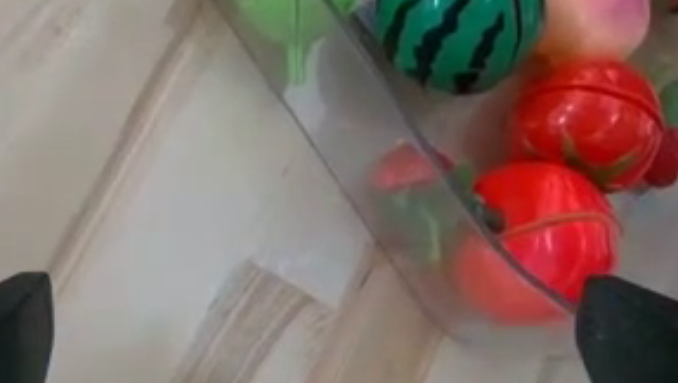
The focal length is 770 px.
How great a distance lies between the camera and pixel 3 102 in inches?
10.29

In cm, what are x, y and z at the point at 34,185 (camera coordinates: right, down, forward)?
(-10.8, -0.2, 26.0)

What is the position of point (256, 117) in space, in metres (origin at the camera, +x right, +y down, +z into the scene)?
(-0.033, -0.029, 0.296)

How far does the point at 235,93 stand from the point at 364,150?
0.180 ft

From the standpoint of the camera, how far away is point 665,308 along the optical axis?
0.321ft

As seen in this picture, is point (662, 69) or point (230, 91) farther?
point (662, 69)

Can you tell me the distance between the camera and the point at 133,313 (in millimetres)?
266

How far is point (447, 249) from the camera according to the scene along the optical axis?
28.1 centimetres

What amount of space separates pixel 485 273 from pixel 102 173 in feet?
0.462

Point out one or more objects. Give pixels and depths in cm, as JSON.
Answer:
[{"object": "watermelon", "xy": [457, 8], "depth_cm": 27.1}]

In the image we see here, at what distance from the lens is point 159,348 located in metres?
0.267

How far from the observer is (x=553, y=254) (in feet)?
0.898

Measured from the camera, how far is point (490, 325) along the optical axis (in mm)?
299

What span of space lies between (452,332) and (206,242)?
4.07 inches

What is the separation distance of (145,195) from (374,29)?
10.6 centimetres

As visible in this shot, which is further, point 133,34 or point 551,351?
point 551,351

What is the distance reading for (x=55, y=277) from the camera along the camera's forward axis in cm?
25.8

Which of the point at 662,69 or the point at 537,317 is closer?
the point at 537,317
